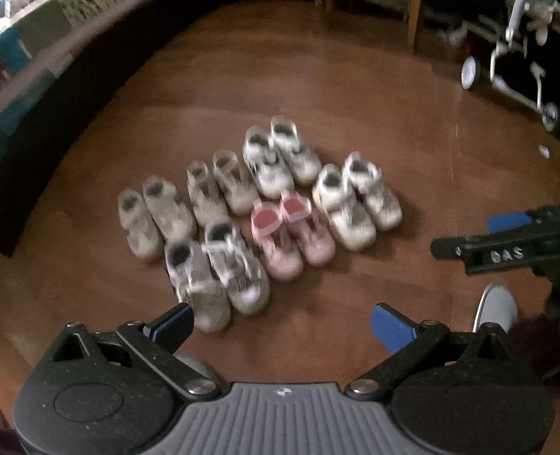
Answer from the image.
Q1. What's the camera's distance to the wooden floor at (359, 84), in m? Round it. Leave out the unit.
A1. 0.74

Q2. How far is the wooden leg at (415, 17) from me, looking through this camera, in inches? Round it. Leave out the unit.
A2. 30

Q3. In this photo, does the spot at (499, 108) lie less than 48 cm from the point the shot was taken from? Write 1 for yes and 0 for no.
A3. 0

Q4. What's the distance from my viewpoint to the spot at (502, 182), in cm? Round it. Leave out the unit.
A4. 57

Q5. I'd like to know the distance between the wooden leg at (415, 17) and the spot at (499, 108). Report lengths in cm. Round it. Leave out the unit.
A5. 48

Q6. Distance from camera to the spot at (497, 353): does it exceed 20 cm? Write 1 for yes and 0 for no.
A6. 0

